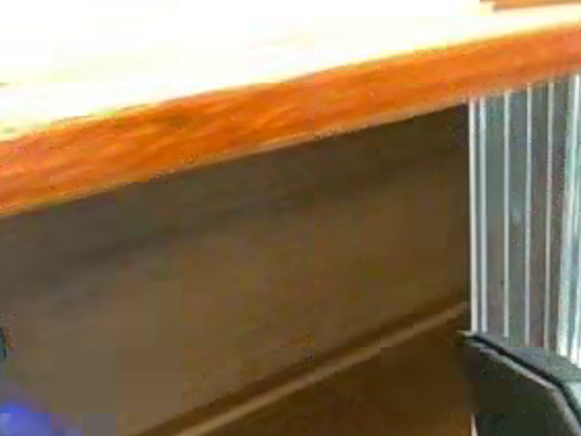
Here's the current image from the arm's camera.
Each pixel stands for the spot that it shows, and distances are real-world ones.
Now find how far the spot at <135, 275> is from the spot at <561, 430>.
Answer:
25.7 cm
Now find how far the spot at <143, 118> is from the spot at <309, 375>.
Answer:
32.8 cm
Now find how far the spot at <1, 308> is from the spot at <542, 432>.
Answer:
23.4 cm
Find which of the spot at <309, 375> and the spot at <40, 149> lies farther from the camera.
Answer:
the spot at <309, 375>
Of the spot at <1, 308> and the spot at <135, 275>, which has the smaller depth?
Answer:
the spot at <1, 308>
